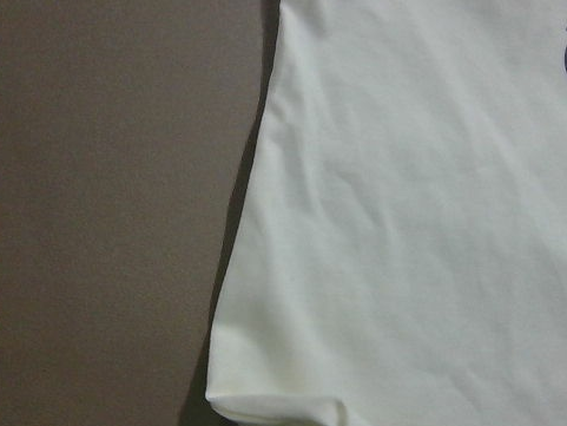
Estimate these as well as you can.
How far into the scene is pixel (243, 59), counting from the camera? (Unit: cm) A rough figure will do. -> 21 centimeters
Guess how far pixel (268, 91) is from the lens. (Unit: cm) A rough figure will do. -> 21 centimeters
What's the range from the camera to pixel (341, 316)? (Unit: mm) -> 200 millimeters
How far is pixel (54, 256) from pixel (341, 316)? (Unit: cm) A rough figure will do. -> 10 centimeters
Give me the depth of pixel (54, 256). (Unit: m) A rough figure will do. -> 0.17 meters
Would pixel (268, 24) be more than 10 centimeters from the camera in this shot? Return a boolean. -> true
